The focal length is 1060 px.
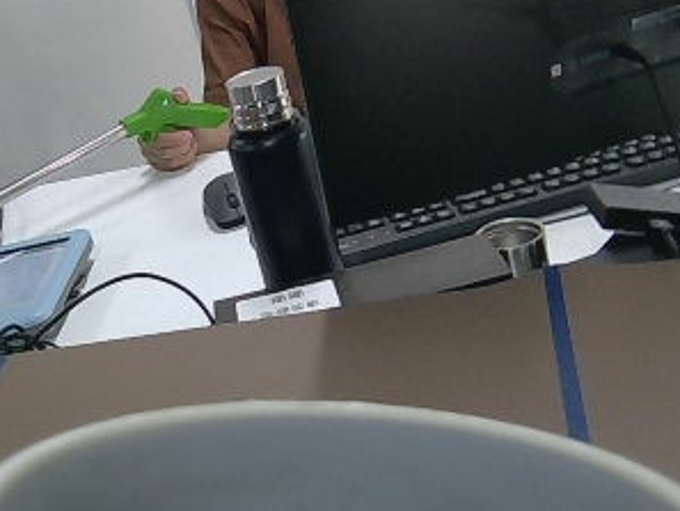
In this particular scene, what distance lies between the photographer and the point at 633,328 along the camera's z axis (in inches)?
24.88

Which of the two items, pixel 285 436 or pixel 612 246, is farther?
pixel 612 246

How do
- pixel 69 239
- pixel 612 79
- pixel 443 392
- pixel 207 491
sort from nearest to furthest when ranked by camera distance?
pixel 207 491
pixel 443 392
pixel 612 79
pixel 69 239

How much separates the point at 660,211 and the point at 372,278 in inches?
8.89

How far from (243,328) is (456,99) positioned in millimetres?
217

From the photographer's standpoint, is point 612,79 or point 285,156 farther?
point 285,156

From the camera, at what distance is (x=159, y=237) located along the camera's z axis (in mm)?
1196

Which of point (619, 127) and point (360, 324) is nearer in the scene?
point (360, 324)

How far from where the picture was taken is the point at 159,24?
2614 millimetres

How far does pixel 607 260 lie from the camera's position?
848 mm

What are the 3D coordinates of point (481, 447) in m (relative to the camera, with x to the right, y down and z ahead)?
(0.019, 0.026, 0.144)

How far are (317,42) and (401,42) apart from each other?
0.191ft

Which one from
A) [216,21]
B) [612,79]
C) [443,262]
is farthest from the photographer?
[216,21]

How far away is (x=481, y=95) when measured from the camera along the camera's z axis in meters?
0.756

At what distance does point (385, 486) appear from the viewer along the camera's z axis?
149mm

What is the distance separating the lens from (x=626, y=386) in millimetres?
583

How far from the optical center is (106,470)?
13.9cm

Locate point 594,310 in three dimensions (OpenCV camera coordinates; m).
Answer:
(0.152, 0.034, 0.659)

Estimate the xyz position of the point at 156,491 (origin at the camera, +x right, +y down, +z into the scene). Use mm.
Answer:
(-25, 33, 144)

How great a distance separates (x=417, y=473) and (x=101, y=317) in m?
0.928

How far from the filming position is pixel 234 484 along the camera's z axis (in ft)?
0.488

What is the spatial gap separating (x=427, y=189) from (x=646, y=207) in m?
0.195

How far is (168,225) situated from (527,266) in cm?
50.4
